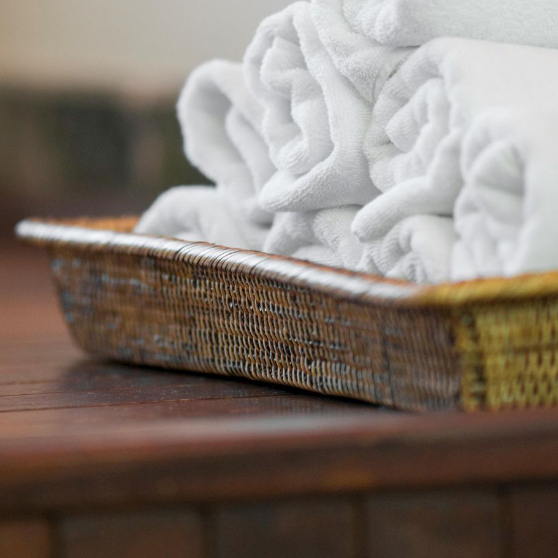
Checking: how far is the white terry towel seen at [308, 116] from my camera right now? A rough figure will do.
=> 0.99 m.
